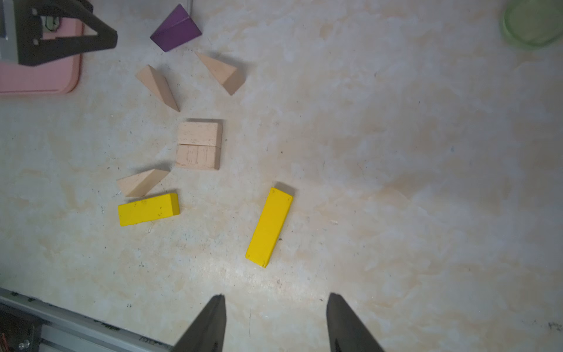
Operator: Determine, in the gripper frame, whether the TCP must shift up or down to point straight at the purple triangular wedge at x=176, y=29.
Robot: up
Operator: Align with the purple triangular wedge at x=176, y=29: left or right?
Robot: left
